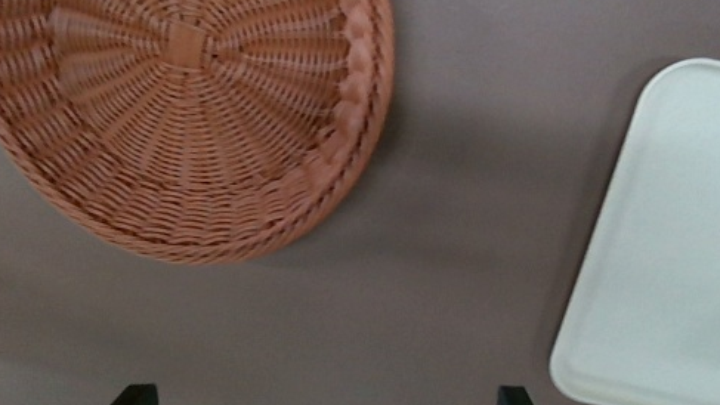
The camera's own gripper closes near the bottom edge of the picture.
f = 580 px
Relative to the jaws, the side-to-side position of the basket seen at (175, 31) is 12 cm left.
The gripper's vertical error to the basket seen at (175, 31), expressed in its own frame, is 14 cm up.
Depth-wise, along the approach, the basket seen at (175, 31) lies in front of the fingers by 26 cm.
